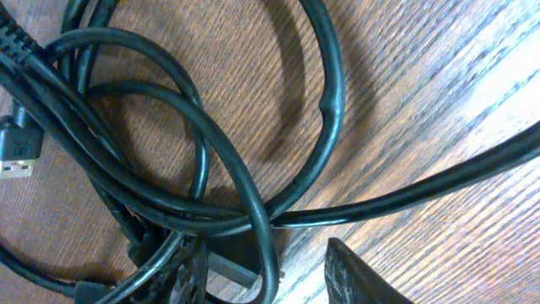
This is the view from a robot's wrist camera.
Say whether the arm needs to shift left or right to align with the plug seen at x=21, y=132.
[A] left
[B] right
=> A
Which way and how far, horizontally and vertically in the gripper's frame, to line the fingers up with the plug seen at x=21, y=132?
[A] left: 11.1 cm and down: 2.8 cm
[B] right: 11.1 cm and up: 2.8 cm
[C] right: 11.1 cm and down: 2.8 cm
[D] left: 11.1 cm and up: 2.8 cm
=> D
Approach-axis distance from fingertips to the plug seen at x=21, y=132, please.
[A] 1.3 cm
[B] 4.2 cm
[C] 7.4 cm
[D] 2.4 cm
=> B
